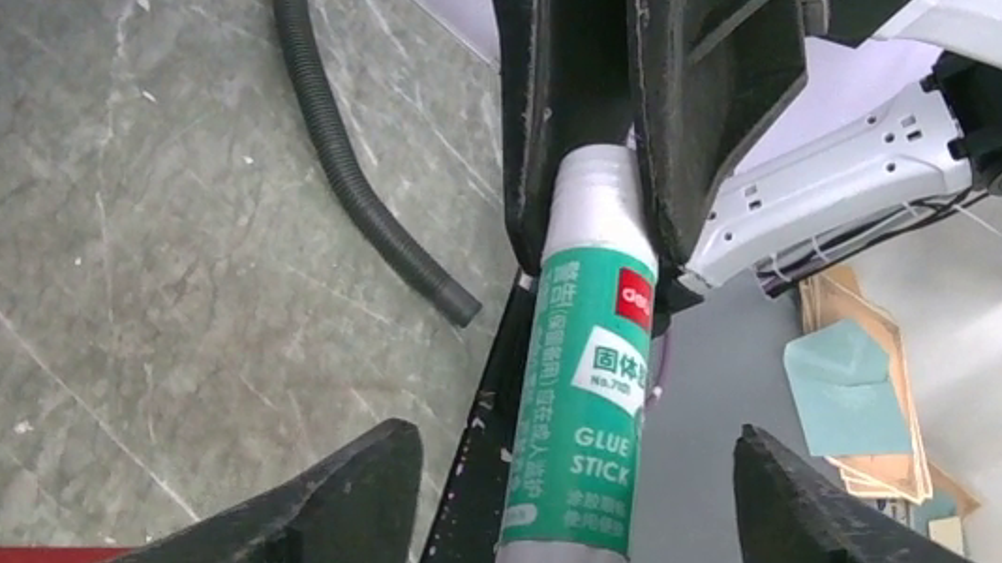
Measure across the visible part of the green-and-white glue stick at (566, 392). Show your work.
Real size ≈ 1.8 cm
Endpoints: (524, 388), (643, 401)
Size in the image = sqrt((643 - 524)^2 + (401 - 388)^2) = 120 px
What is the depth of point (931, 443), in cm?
153.2
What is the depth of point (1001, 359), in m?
1.328
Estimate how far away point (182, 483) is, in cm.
43.2
